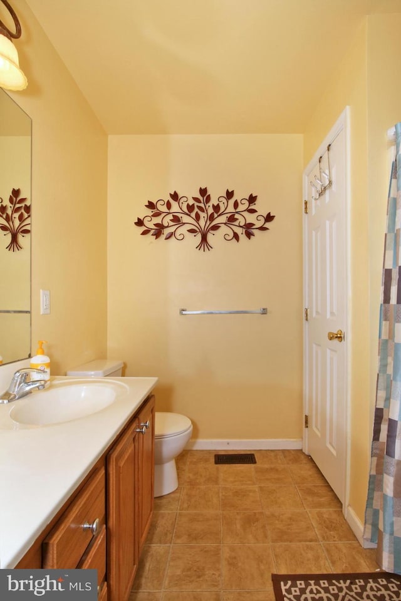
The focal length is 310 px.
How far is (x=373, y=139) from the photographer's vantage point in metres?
1.42

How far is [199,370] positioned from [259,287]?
789 millimetres

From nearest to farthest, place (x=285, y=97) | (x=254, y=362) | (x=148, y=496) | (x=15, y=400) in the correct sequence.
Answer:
(x=15, y=400)
(x=148, y=496)
(x=285, y=97)
(x=254, y=362)

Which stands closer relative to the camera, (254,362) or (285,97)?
(285,97)

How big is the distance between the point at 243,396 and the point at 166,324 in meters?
0.81

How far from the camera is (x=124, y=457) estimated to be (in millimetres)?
1003

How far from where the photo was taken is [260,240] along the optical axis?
8.00 ft

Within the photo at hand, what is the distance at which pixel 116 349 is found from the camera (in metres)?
2.44

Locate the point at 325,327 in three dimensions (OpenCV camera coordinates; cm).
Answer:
(78, 17, 196)

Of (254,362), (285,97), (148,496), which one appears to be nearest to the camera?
(148,496)

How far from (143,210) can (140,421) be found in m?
1.71

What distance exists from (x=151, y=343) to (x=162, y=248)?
74 cm

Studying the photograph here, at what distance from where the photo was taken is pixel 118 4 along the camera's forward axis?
1.38 meters

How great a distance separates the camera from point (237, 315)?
2.43m

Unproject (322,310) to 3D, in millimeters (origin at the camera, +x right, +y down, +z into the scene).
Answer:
(782, 66, 2018)

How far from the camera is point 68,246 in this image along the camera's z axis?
69.8 inches

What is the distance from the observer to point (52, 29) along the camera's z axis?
1.50m

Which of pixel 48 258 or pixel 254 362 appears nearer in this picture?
pixel 48 258

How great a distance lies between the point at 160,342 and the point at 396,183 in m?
1.79

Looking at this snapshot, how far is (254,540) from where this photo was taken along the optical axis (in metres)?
1.51

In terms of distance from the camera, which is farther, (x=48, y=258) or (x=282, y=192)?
(x=282, y=192)

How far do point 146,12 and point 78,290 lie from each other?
1.42 m

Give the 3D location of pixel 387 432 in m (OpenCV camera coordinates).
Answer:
(0.73, 0.52, 1.23)
